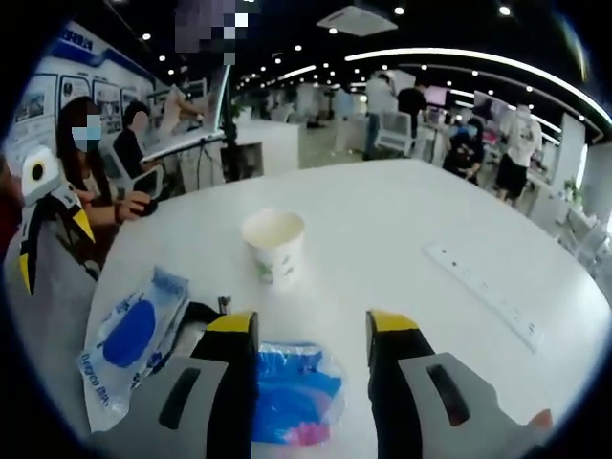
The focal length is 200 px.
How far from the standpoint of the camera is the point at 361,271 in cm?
27.2

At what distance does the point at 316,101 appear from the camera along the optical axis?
14.252 ft

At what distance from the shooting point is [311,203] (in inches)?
17.36

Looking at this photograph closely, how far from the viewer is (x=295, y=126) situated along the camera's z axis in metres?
1.820

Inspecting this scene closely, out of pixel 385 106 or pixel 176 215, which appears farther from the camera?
pixel 385 106

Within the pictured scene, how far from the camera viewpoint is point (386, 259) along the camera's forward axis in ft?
0.954

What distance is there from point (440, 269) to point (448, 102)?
3.214 meters

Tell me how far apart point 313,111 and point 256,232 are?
200.42 inches

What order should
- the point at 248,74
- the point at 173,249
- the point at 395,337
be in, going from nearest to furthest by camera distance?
the point at 395,337, the point at 173,249, the point at 248,74

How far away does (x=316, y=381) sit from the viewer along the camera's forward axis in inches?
4.64

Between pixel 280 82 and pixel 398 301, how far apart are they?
16.895 ft

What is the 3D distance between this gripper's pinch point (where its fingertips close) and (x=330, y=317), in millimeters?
96

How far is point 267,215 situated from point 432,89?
136.70 inches

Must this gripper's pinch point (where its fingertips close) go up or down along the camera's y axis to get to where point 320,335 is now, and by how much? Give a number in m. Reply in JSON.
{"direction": "down", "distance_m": 0.060}

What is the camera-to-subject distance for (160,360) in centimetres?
12.7

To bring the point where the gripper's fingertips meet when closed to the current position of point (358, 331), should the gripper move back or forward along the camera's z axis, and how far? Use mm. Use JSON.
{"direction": "forward", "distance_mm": 66}

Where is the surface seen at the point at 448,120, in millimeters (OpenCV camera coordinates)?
(2298, -1748, 2433)

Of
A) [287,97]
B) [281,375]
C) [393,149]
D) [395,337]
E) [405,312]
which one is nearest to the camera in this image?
[395,337]

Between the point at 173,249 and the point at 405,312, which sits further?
the point at 173,249

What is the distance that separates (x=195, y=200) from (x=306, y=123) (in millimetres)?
4774

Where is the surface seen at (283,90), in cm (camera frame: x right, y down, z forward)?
(-62.9, -322.1, 402.9)

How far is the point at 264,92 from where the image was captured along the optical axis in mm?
3919

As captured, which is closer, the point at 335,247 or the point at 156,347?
the point at 156,347

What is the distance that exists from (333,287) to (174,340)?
207 mm

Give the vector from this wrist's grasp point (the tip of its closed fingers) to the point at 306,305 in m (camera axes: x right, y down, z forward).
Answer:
(-0.015, 0.038, 0.097)

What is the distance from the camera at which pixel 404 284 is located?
0.247 m

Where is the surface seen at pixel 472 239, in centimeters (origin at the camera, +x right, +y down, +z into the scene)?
(34.4, 2.9, 32.7)
